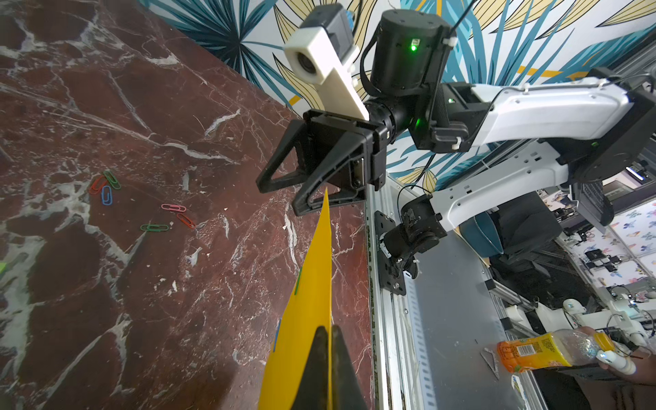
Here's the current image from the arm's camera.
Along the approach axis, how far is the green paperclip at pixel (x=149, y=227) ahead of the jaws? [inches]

approximately 7.0 in

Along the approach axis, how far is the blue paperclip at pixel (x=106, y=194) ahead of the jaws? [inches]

approximately 7.4 in

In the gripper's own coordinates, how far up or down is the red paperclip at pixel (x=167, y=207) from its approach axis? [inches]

down 2.2 in

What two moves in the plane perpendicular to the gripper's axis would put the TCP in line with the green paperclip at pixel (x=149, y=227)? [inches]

left 8.7 in and down 2.5 in

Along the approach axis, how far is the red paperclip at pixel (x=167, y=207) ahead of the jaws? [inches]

approximately 8.3 in

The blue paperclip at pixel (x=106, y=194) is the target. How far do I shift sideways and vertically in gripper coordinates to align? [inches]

left 10.5 in and down 1.0 in

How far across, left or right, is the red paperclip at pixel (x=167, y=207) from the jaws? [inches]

left 8.5 in

